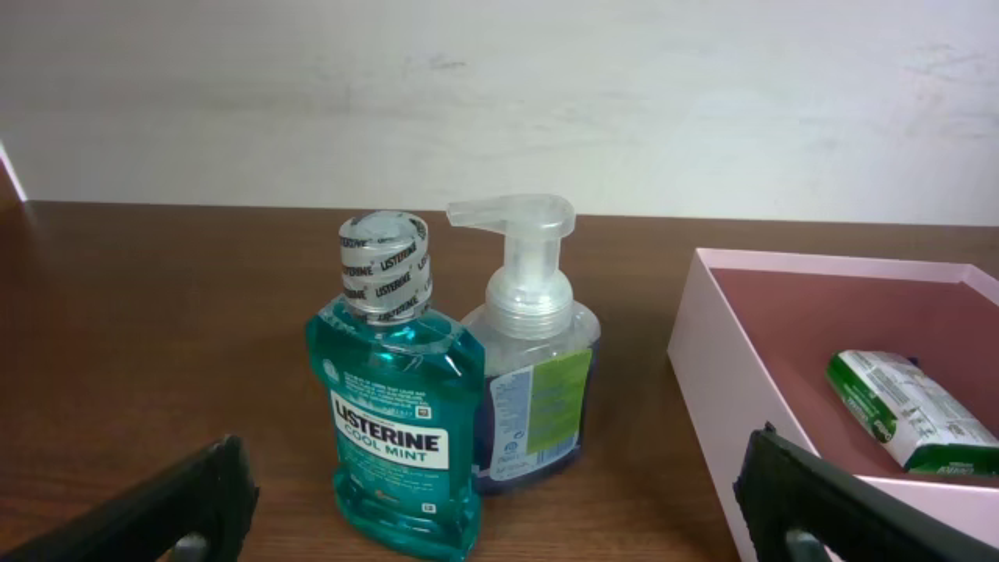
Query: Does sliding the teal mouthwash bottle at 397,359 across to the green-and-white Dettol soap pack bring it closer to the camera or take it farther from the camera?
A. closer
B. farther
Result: B. farther
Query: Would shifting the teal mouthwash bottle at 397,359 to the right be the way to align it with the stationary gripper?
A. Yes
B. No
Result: A. Yes
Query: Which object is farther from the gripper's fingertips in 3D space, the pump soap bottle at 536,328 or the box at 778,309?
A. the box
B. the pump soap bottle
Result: A. the box
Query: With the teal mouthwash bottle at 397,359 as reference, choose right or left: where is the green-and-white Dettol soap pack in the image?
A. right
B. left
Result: A. right
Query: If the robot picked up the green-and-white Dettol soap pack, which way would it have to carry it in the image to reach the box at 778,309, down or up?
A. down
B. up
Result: B. up
